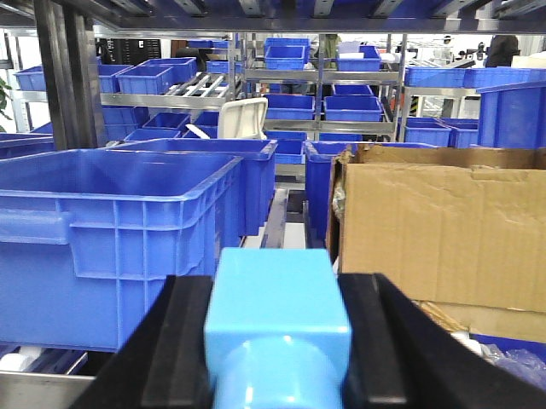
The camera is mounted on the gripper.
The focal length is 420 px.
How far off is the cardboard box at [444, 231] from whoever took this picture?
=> Roughly 48.1 cm
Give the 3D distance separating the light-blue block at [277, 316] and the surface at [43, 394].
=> Roughly 35.4 cm
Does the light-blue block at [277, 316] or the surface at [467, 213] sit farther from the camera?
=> The surface at [467, 213]
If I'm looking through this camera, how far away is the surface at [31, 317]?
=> Roughly 42.4 cm
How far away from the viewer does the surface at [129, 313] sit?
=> Roughly 41.6 cm
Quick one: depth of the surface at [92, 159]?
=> Roughly 79.3 cm
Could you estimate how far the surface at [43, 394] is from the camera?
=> Roughly 35.3 cm
